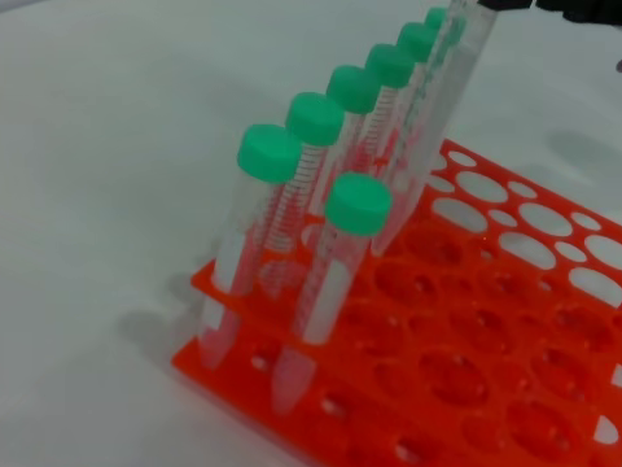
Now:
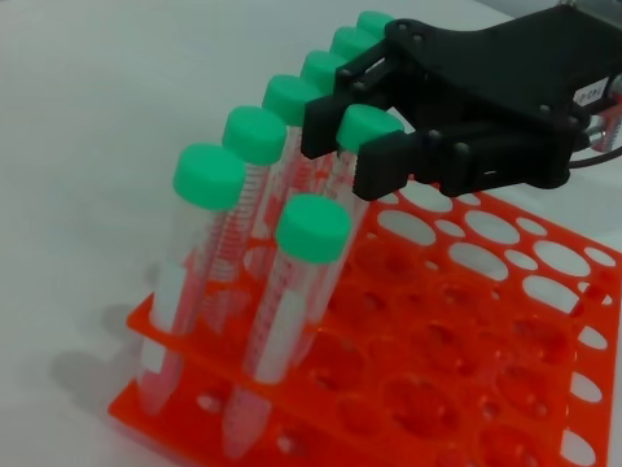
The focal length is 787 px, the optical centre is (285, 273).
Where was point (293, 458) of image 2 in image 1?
[335, 419]
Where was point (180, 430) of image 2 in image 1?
[233, 386]
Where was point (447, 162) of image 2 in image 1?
moved
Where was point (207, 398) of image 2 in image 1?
[261, 360]
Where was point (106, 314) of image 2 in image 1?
[173, 280]
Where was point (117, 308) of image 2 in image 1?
[183, 275]
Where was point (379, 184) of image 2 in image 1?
moved
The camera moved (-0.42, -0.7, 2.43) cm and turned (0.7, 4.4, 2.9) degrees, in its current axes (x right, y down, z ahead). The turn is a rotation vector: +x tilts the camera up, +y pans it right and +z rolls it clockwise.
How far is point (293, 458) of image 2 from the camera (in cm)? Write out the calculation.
Same point in image 1: (335, 419)
Lens distortion: small
Corrected for the turn = (335, 419) rotated by (-0.7, -4.4, -2.9) degrees = (282, 427)
Disparity in y = 427 − 458 = -31 px
Pixels from centre = 427 − 273 = 154 px
Depth = (focal length × move down − pixels from centre × move ahead) ÷ disparity = (787 × (-0.7) − 154 × 2.43) ÷ (-31) = (-550.9 − 374.22) ÷ (-31) = -925.12 ÷ (-31) = 29.8 cm
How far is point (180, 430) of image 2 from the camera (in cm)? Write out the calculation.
Same point in image 1: (233, 386)
Lens distortion: small
Corrected for the turn = (233, 386) rotated by (-0.7, -4.4, -2.9) degrees = (178, 401)
Disparity in y = 401 − 430 = -29 px
Pixels from centre = 401 − 273 = 128 px
Depth = (focal length × move down − pixels from centre × move ahead) ÷ disparity = (787 × (-0.7) − 128 × 2.43) ÷ (-29) = (-550.9 − 311.04) ÷ (-29) = -861.94 ÷ (-29) = 29.7 cm
